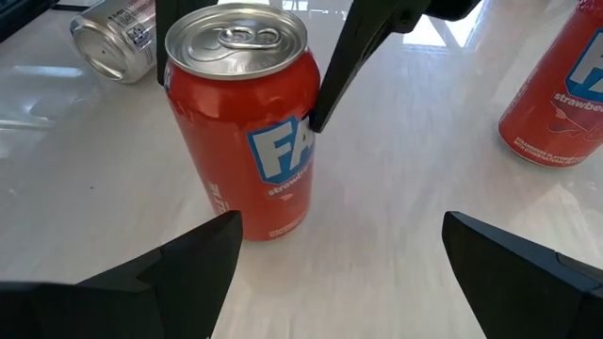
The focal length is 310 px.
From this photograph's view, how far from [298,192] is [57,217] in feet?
0.568

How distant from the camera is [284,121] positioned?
0.122 meters

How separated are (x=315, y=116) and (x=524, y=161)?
208mm

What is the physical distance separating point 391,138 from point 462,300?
0.439 ft

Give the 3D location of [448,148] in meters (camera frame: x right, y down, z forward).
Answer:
(0.121, -0.020, 0.255)

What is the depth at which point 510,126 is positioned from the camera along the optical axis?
0.244 m

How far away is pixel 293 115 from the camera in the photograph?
4.88 inches

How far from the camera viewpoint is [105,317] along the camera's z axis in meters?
0.049

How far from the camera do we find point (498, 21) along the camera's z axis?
0.394m

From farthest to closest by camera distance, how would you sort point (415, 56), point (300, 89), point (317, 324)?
point (415, 56), point (317, 324), point (300, 89)

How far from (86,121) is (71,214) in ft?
0.326

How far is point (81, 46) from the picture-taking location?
0.274m

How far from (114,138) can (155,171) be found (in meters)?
0.058

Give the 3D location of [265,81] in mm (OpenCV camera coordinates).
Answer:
(-14, -34, 113)

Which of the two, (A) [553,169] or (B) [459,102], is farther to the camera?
(B) [459,102]

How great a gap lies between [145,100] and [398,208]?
0.247 m

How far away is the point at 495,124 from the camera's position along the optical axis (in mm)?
274

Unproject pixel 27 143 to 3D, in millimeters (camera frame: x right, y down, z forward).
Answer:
(-229, -24, 250)

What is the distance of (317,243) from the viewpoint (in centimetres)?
20.1

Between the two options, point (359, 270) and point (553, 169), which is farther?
point (553, 169)

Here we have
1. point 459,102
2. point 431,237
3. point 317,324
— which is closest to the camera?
point 317,324

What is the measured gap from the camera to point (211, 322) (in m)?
0.085

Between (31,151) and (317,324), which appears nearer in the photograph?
(317,324)
